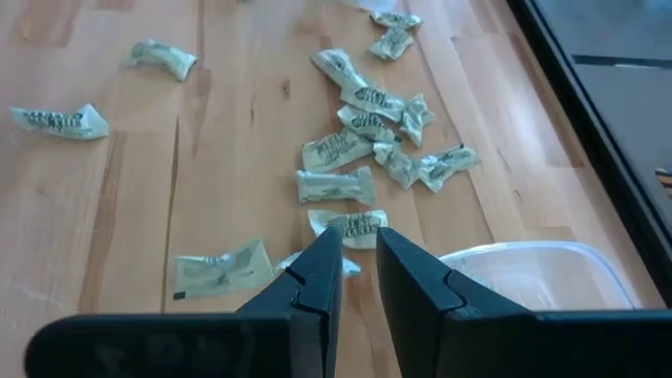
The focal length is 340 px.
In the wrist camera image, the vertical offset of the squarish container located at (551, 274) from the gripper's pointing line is 3.7 in down.
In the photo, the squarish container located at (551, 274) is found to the right of the gripper.
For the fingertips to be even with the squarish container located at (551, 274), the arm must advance 4.6 in.
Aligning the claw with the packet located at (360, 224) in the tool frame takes 0.3 in right and 2.0 in down.
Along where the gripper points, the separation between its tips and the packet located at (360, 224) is 4.5 in.
